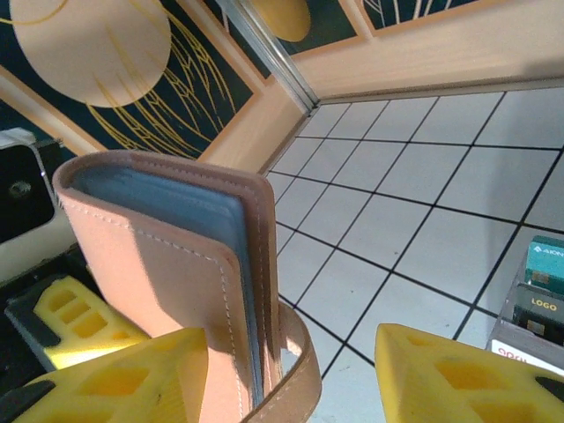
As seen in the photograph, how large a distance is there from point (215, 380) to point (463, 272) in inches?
12.88

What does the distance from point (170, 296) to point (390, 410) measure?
0.06 metres

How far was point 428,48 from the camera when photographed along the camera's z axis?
53.7cm

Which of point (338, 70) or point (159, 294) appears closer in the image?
point (159, 294)

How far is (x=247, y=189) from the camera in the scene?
0.09 m

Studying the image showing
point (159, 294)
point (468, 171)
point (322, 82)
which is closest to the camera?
point (159, 294)

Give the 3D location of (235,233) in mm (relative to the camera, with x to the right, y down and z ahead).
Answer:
(-11, 4, 85)

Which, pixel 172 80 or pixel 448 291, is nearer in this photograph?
pixel 448 291

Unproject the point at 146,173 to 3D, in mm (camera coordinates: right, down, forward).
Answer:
(-41, -13, 106)

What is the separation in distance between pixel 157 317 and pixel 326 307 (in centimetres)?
35.5

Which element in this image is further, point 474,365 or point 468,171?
point 468,171

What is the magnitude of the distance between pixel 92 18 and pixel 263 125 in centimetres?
39.0

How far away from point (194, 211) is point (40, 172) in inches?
4.52

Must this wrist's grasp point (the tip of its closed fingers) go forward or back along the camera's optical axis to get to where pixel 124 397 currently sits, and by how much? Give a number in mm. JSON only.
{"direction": "back", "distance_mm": 34}

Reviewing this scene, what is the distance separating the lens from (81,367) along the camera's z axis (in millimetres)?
69

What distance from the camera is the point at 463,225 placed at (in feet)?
1.28

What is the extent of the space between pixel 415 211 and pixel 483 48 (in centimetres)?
25.5

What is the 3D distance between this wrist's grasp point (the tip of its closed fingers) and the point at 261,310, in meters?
0.01

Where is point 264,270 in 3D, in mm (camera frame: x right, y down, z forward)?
(-4, 14, 91)

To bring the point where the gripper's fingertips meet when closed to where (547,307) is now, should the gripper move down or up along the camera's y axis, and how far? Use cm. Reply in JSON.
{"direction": "down", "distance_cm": 3.2}

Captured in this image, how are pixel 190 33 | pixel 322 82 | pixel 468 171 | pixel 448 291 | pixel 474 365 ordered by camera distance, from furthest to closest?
pixel 322 82 → pixel 190 33 → pixel 468 171 → pixel 448 291 → pixel 474 365

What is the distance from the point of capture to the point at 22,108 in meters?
0.58

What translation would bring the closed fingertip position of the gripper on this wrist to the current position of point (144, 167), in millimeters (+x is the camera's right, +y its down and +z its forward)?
(-45, -49, 14)

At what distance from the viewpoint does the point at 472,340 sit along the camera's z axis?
315mm

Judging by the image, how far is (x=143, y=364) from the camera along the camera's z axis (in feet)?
0.23

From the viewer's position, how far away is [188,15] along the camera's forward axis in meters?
0.69

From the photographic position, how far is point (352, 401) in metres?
0.35
